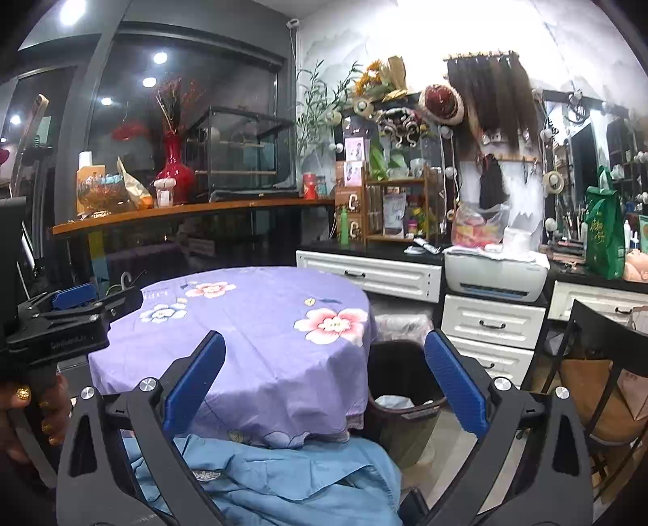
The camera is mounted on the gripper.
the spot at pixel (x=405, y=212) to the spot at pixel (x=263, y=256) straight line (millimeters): 1294
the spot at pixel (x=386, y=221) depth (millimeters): 1248
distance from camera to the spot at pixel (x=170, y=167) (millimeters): 1048
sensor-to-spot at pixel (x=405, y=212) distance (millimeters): 1162
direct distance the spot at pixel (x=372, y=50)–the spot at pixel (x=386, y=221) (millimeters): 1220
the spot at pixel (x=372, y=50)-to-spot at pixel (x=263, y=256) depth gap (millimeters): 865
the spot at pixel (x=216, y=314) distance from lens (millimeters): 547
